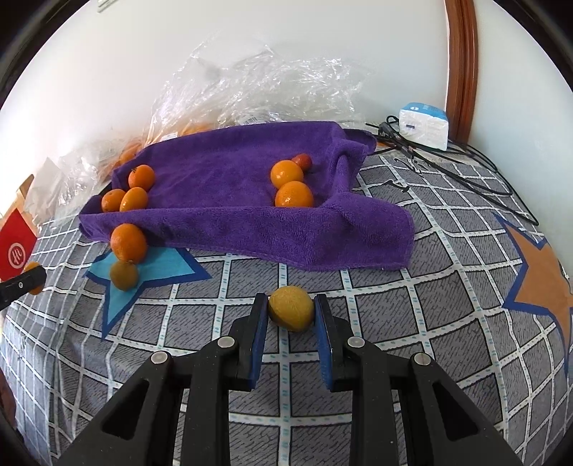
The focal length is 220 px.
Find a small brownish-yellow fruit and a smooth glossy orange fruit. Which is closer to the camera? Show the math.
Small brownish-yellow fruit: pixel (291, 306), depth ≈ 10.6 cm
Smooth glossy orange fruit: pixel (295, 193), depth ≈ 16.9 cm
Comparison: 10.6 < 16.9
Closer: small brownish-yellow fruit
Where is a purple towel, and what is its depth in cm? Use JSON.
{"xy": [211, 196], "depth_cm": 22.1}
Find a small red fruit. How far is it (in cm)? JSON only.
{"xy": [303, 161], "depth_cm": 22.1}
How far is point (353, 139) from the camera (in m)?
0.270
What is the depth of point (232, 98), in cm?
34.7
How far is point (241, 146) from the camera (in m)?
0.301
